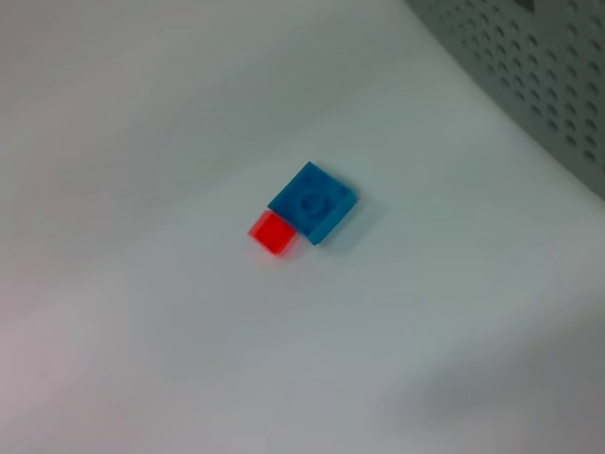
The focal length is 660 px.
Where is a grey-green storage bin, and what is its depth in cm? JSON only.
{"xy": [597, 82], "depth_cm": 21.9}
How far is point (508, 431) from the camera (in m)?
0.256
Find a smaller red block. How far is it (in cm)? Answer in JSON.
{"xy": [273, 231], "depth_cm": 32.4}
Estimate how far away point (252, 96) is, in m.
0.386
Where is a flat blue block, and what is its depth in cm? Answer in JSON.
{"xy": [312, 201], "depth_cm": 32.6}
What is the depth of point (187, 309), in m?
0.330
